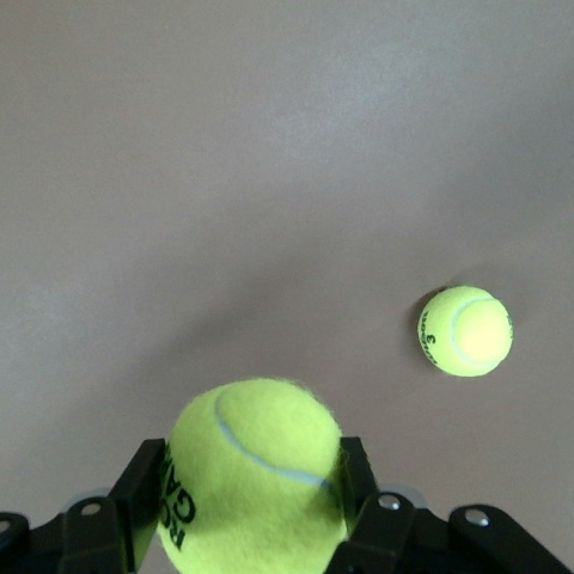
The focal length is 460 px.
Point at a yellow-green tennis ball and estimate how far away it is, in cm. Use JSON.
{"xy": [256, 474], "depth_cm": 13.4}
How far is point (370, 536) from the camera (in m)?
0.097
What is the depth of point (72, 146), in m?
0.363
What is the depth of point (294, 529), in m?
0.130
